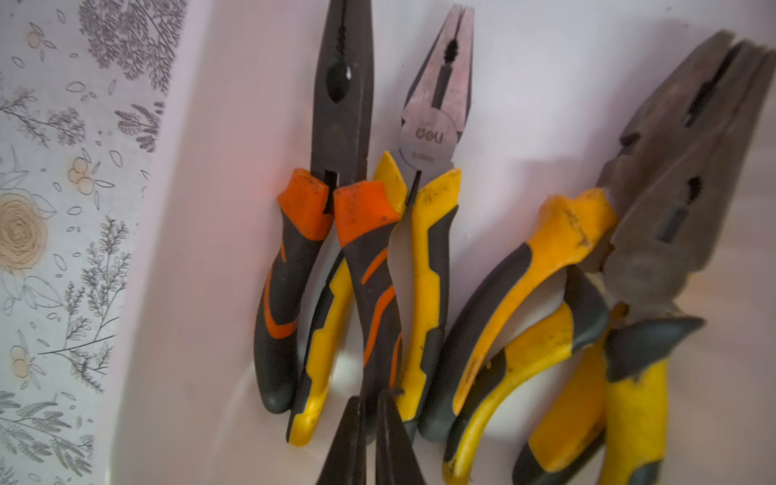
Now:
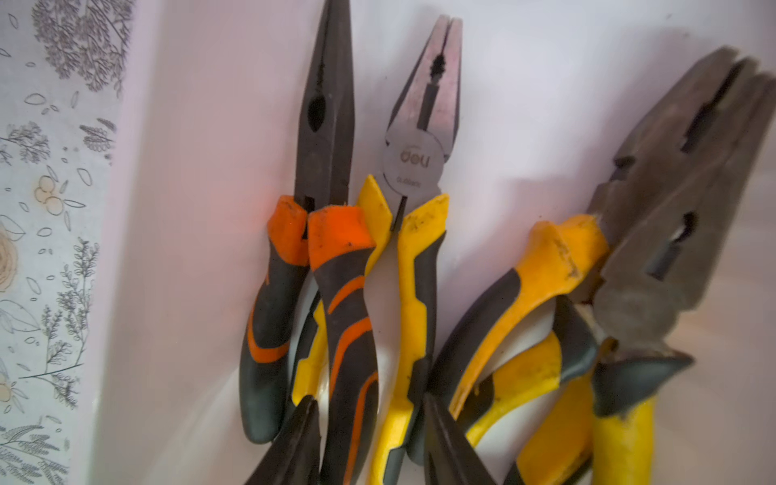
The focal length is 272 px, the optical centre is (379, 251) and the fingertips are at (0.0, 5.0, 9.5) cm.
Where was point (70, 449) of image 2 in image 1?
[85, 429]
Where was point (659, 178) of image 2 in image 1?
[663, 151]
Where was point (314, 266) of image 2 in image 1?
[346, 240]
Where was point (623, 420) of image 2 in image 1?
[635, 383]
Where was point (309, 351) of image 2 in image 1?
[324, 321]
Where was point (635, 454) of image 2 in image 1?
[649, 416]
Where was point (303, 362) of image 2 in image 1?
[318, 332]
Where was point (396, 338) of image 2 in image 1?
[410, 309]
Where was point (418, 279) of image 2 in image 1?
[432, 250]
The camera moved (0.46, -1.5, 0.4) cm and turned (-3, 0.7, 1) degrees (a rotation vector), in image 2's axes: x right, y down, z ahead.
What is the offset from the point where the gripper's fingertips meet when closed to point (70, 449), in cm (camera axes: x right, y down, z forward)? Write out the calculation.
In image 1: (85, 429)
Lens distortion: small
Corrected for the turn = (85, 429) rotated by (3, -0.7, -1) degrees = (90, 416)
Shift in y = 416 - 449 = -33 px
Pixels from centre = 416 - 251 = 165 px
Depth = (focal length * move down - pixels from centre * move ahead) / shift = (272 * (-1.5) - 165 * 0.4) / (-33) = (-408 - 66) / (-33) = -474 / (-33) = 14.4 cm
Right of the camera: about -16.4 cm
Down from the camera: about 9.9 cm
Offset = (right, down, depth) - fingertips = (-16.4, 9.9, 14.4) - (0.0, 5.0, 9.5) = (-16.4, 4.9, 4.9) cm
Between the fingers? no
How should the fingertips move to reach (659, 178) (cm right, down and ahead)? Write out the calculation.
In image 1: (663, 151)
Lens distortion: small
Corrected for the turn = (663, 151) rotated by (3, -0.7, -1) degrees = (660, 131)
Shift in y = 131 - 178 = -47 px
Pixels from centre = 131 - 251 = -120 px
Depth = (focal length * move down - pixels from centre * move ahead) / shift = (272 * (-1.5) - (-120) * 0.4) / (-47) = (-408 - (-48)) / (-47) = -360 / (-47) = 7.7 cm
Right of the camera: about 7.9 cm
Down from the camera: about -1.9 cm
Offset = (right, down, depth) - fingertips = (7.9, -1.9, 7.7) - (0.0, 5.0, 9.5) = (7.9, -6.9, -1.8) cm
Between the fingers? no
